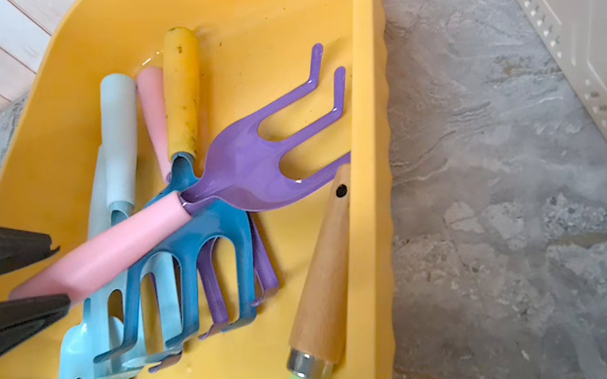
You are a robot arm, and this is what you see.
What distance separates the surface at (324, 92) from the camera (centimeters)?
24.9 cm

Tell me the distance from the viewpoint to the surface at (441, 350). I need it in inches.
6.8 in

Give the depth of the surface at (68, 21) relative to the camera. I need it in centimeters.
30.6 cm

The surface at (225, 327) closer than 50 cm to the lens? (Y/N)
Y

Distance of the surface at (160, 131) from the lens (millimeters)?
280 mm

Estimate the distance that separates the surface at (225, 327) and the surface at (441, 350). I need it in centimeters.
10.5 cm

